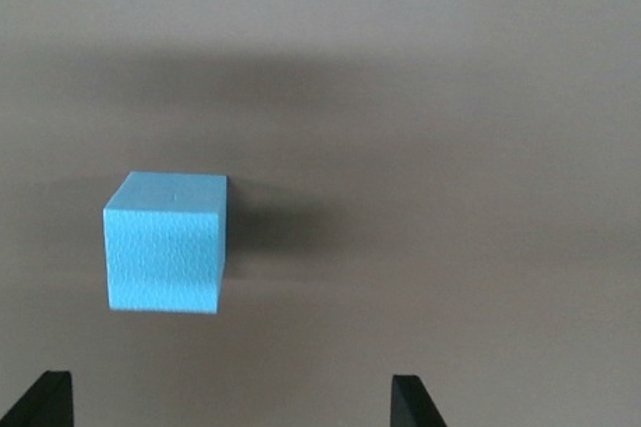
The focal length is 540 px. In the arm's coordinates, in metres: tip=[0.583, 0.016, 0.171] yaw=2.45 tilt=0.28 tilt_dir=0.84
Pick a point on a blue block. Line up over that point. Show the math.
Blue block: pixel (162, 219)
Going straight down, the gripper lands at: (254, 173)
Gap right in the image: about -0.045 m
Gap up in the image: about -0.002 m
Image right, in the arm's axes = (cos(yaw), sin(yaw)) = (cos(2.45), sin(2.45)) = (-0.770, 0.638)
Image up, in the arm's axes = (-sin(yaw), cos(yaw)) = (-0.638, -0.770)
Move = gap right * image right + gap up * image up = -0.045 * (-0.770, 0.638) + (-0.002) * (-0.638, -0.770) = (0.036, -0.027) m
Goal = tip + move = (0.583, 0.016) + (0.036, -0.027) = (0.619, -0.011) m
Distance to move = sqrt(0.036^2 + (-0.027)^2) = 0.045 m
Lined up already (within 0.02 m)? 0.045 >= 0.02, so no
